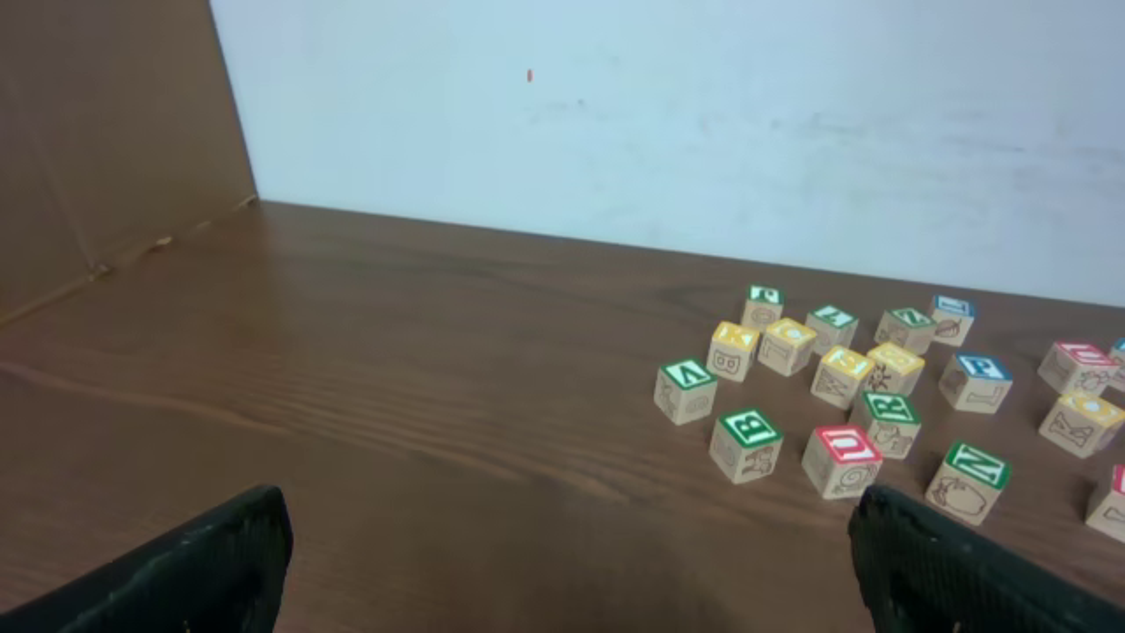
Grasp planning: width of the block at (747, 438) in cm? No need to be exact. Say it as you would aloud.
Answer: Four centimetres.
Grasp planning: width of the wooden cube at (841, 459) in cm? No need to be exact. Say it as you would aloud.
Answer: Four centimetres.
